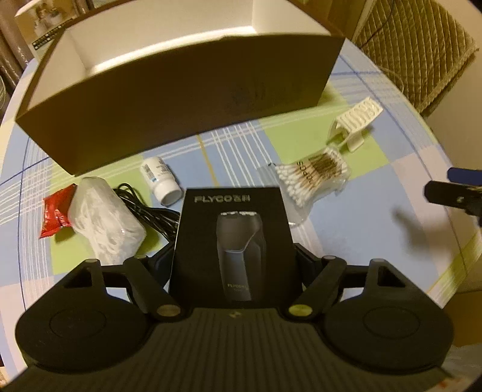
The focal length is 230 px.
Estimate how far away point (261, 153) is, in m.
0.25
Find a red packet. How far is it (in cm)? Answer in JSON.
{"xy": [55, 216], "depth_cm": 18.6}
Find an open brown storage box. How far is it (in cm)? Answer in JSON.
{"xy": [187, 99], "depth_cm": 20.4}
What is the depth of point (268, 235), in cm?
14.7
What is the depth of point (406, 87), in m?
0.57
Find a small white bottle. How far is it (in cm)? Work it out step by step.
Pixel: (161, 180)
Edges: (149, 187), (172, 173)
Apparent size = √((172 - 149)² + (187 - 173)²) = 27 px
Real size ≈ 2.6 cm
Distance = focal length × real size / apparent size = 230 × 2.6 / 27 = 22.1 cm
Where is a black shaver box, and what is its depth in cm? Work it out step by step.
Pixel: (233, 241)
Edges: (175, 248), (293, 247)
Apparent size = √((293 - 175)² + (248 - 247)²) = 118 px
Real size ≈ 7.7 cm
Distance = focal length × real size / apparent size = 230 × 7.7 / 118 = 15.0 cm
